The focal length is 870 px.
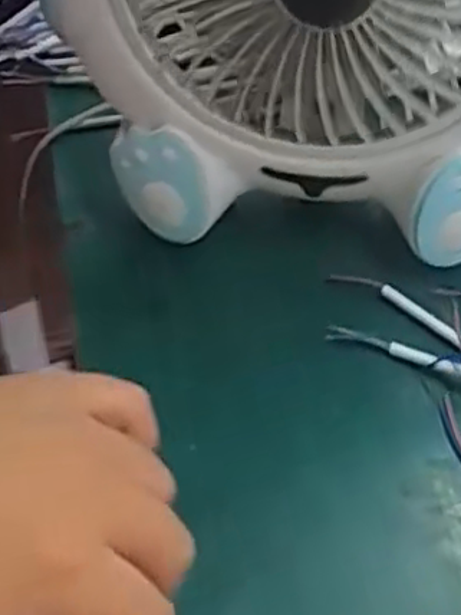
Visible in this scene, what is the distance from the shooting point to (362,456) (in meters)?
0.351

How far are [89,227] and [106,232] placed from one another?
0.033 feet

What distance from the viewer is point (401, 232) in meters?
0.413

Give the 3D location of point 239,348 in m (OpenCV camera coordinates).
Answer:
(0.004, 0.017, 0.388)

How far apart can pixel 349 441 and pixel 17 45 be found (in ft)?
1.136

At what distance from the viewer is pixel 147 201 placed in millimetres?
411

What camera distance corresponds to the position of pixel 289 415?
0.363 metres

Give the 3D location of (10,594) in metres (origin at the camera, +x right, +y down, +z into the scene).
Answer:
(-0.054, 0.071, 0.237)

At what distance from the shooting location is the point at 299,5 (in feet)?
1.111

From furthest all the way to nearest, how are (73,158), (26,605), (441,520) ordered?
1. (73,158)
2. (441,520)
3. (26,605)

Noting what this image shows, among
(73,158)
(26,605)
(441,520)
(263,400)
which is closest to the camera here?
(26,605)

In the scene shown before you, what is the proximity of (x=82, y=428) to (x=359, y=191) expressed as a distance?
189 millimetres

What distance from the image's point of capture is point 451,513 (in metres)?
0.331

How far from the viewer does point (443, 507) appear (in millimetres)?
333

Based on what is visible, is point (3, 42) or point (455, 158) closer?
point (455, 158)

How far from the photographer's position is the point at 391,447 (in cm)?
35.4

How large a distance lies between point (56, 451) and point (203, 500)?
0.091m

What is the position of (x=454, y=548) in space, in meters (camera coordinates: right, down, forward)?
(0.082, 0.086, 0.323)

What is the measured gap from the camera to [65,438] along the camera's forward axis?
0.271 meters

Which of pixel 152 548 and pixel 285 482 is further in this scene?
pixel 285 482

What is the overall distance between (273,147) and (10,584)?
22.5 cm

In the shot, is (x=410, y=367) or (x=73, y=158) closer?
(x=410, y=367)

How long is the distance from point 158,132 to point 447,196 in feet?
0.444
